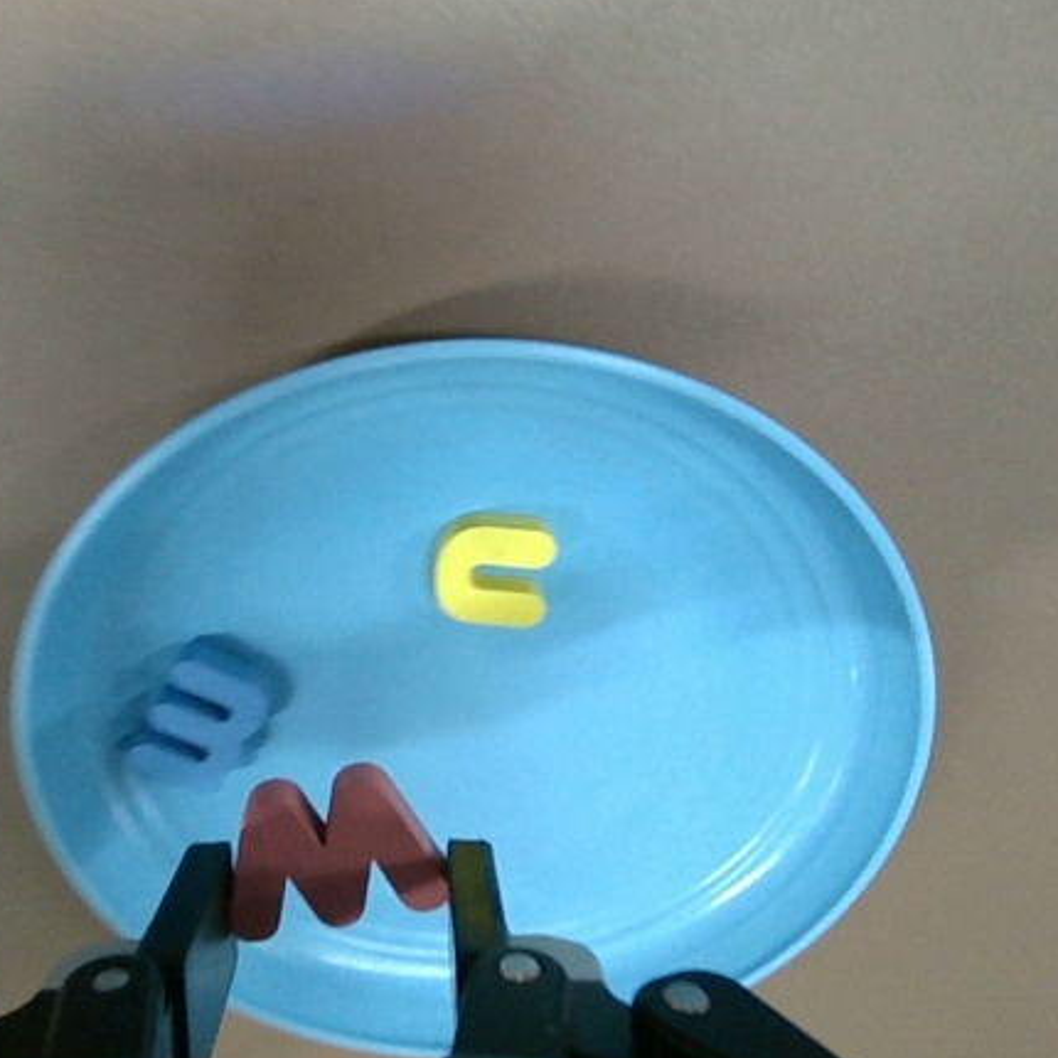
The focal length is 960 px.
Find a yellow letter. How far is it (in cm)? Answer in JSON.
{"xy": [458, 574], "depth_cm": 20.2}
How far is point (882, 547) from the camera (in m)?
0.183
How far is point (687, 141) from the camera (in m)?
0.171
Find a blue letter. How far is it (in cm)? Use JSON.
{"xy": [202, 702], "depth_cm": 22.3}
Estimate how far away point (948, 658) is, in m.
0.221
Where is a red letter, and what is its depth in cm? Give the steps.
Pixel: (330, 847)
Endpoints: (235, 866), (426, 831)
Apparent size = sqrt((426 - 235)**2 + (866 - 831)**2) = 194 px
Real size ~ 3.0 cm
Depth = focal length * real size / apparent size = 960 * 3.0 / 194 = 14.8 cm
